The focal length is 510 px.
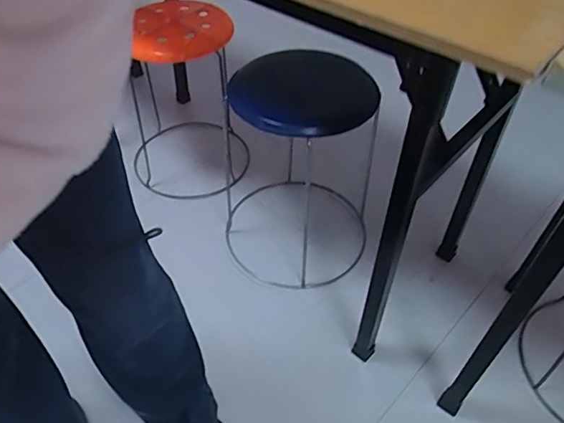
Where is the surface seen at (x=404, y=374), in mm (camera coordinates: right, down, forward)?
(250, 335, 1074)

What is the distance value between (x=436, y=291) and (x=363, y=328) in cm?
27.0

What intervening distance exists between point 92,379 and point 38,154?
2.812ft

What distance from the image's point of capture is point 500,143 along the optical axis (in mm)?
1073

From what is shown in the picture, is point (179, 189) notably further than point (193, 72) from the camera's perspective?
No

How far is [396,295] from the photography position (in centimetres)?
122.3

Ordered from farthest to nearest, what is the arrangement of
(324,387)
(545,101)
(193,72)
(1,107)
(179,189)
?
(193,72) > (179,189) > (324,387) > (545,101) > (1,107)

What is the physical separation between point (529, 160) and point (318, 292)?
0.515 m

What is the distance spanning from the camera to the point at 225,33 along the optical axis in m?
1.235

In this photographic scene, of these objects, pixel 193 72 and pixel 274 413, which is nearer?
pixel 274 413

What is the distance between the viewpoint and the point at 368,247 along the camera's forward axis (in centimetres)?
132.9

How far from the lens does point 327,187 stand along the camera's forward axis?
144.0 cm

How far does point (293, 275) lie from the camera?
1242 mm

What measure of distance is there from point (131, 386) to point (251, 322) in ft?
1.577

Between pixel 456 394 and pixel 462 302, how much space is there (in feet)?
0.831

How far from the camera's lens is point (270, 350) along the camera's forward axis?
3.904 ft

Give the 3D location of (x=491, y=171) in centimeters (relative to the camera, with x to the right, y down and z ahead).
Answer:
(46.4, -8.8, 117.6)

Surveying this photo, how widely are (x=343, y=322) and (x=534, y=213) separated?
47.2cm

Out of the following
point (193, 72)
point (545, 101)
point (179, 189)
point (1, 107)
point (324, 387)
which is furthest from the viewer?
point (193, 72)

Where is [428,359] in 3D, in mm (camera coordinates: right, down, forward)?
(302, 307, 1089)

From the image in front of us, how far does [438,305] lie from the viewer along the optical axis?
1195 mm

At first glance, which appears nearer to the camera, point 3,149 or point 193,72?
point 3,149

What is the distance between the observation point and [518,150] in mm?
1047
